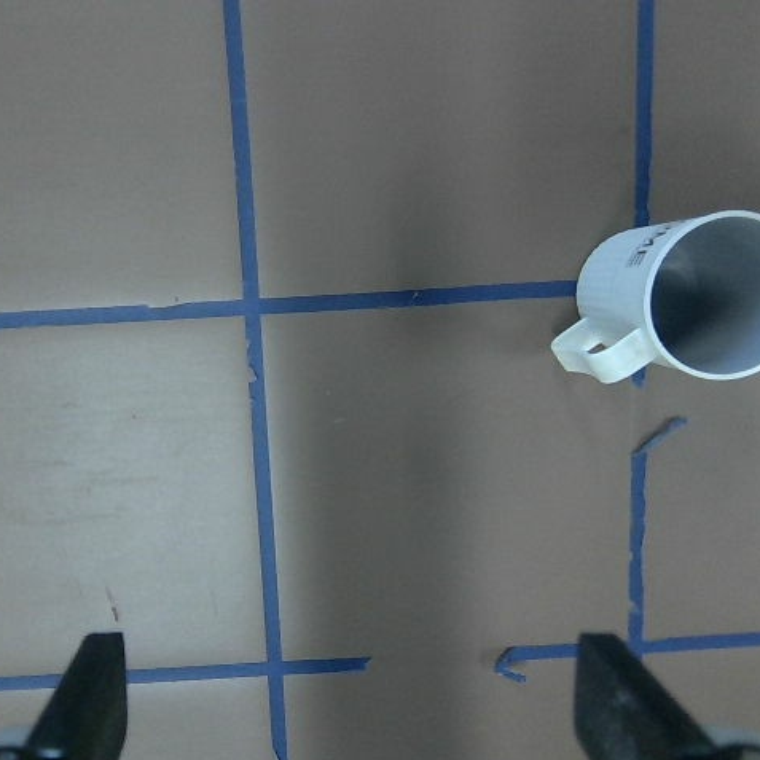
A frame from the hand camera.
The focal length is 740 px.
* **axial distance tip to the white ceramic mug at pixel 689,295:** 30.3 centimetres
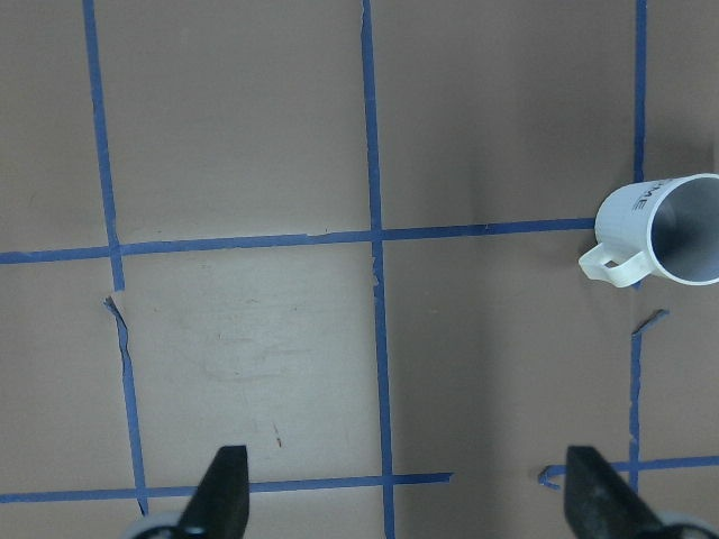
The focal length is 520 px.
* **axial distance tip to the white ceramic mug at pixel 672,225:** 32.3 centimetres
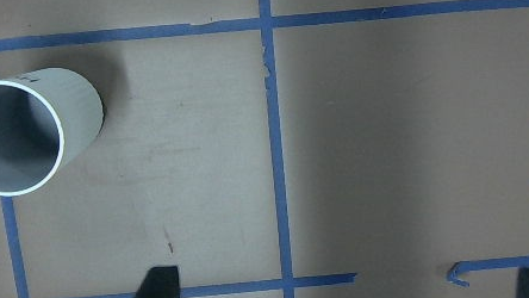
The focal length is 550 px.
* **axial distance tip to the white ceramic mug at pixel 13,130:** 29.7 centimetres
